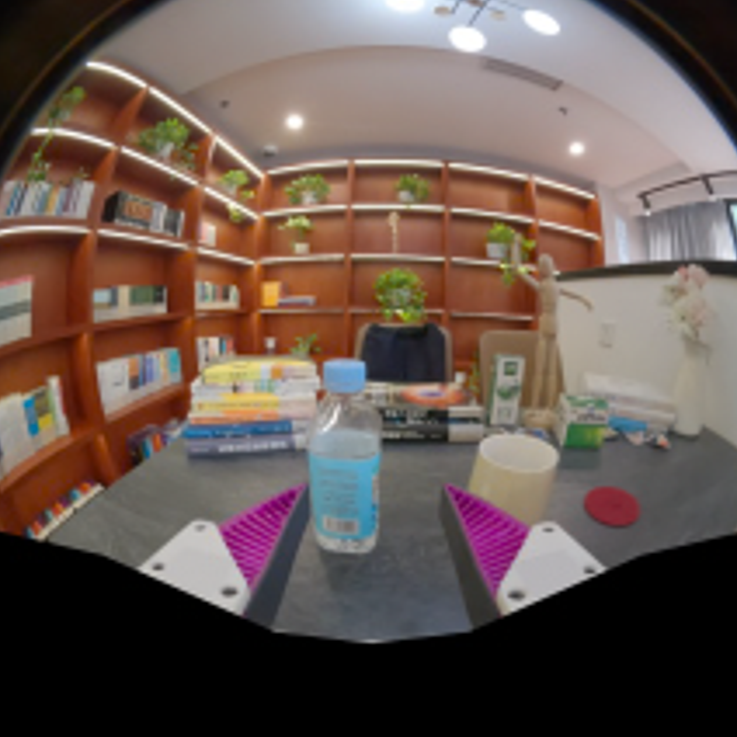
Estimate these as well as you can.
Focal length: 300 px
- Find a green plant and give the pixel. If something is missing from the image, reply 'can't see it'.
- 401,297
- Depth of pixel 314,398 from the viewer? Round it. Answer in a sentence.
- Pixel 314,398 sits 19 in from the camera.
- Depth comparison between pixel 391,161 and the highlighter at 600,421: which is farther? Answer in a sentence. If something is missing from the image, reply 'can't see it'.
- can't see it
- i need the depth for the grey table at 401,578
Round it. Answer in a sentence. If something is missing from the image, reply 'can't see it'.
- The distance from the camera to the grey table at 401,578 is 8 in.
